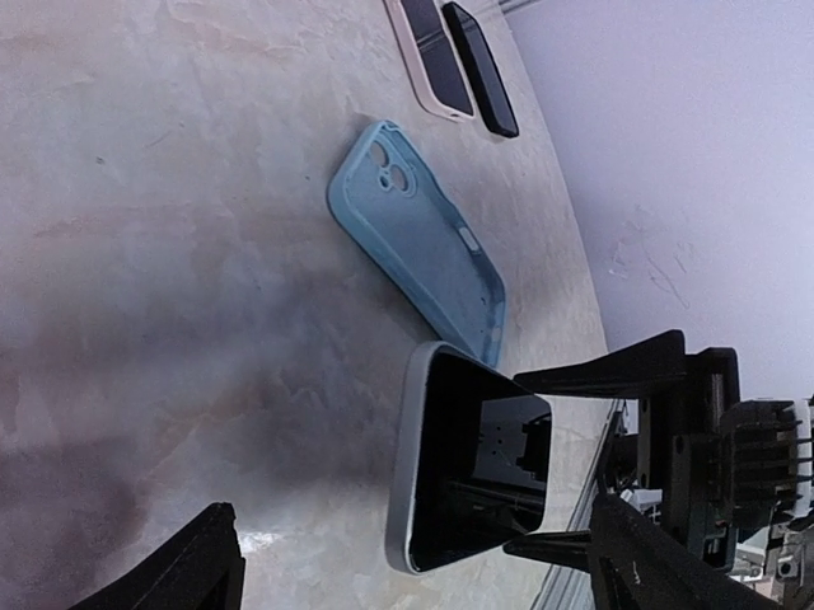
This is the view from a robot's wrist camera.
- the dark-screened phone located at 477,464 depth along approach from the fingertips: 4.3 centimeters.
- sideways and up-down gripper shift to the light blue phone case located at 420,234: Right: 0.6 centimeters / up: 1.6 centimeters.
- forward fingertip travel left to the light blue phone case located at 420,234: 17.0 centimeters.
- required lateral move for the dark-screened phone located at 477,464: Right.
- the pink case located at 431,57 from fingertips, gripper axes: Right: 1.7 centimeters / up: 12.1 centimeters / forward: 28.1 centimeters.
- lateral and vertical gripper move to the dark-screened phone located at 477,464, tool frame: Right: 2.2 centimeters / down: 2.4 centimeters.
